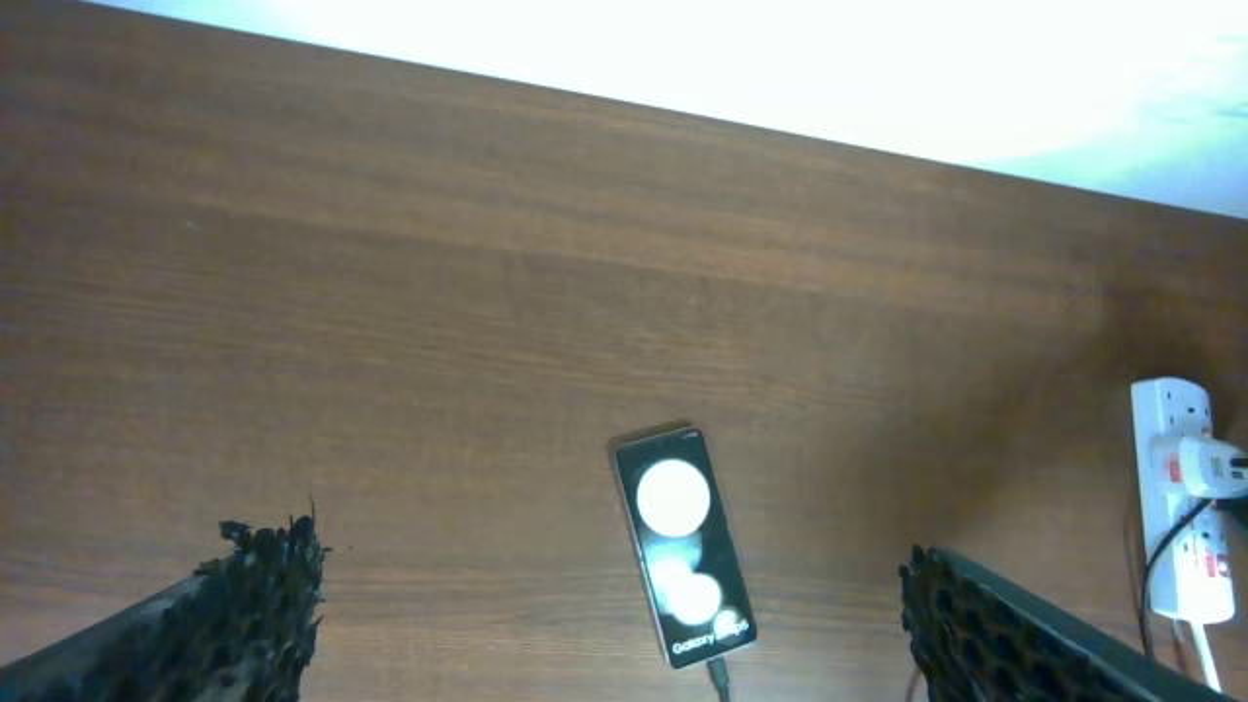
Does a push to the right in the image carry the phone away from or toward the socket?
Answer:
toward
If an outpainting tool extended the scene outward past the socket, away from the phone, which border would grow, right or left?
Answer:
right
